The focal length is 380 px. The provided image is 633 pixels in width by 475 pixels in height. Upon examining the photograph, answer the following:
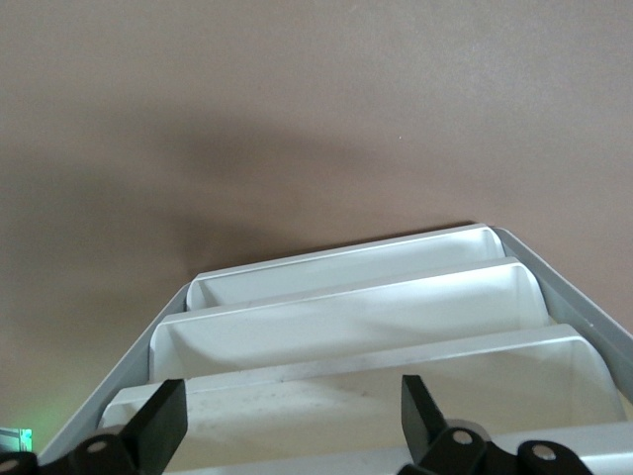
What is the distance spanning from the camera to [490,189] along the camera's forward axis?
30.6 centimetres

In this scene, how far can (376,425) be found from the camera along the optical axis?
19.8 cm

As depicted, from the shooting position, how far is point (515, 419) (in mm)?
191

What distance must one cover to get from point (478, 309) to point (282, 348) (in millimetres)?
134

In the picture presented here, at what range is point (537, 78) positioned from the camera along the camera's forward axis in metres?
0.273

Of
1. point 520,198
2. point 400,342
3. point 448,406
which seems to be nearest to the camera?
point 448,406

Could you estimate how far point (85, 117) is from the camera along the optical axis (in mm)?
300

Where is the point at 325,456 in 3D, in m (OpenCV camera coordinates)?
(0.002, 0.084, 0.150)

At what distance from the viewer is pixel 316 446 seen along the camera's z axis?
0.205 m

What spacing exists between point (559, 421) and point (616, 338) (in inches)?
2.02

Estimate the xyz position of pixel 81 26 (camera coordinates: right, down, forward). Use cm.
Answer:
(-17.2, -15.6, 27.5)

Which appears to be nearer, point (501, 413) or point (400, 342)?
point (501, 413)

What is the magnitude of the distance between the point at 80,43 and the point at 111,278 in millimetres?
198

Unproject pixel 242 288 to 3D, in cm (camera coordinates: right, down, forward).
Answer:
(-6.7, 4.0, 33.2)

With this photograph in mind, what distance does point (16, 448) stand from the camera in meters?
0.452

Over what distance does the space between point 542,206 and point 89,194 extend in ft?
1.241

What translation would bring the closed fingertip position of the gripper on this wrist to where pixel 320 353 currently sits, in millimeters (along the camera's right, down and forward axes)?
(11, 15, 101)

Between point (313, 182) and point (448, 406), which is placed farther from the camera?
point (313, 182)

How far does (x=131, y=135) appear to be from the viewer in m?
0.304

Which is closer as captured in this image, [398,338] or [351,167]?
[398,338]

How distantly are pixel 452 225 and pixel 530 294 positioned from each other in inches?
4.09

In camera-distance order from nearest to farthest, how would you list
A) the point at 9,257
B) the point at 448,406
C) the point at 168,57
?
the point at 448,406, the point at 168,57, the point at 9,257

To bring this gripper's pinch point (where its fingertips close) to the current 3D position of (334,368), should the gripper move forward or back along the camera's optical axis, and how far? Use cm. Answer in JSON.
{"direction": "forward", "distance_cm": 2.8}

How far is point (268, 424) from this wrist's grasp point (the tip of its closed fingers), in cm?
5.5

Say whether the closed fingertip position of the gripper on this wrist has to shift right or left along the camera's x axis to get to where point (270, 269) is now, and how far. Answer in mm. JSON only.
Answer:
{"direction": "left", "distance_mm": 32}

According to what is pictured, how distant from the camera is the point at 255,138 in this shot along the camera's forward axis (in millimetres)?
300

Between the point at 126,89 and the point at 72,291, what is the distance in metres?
0.201
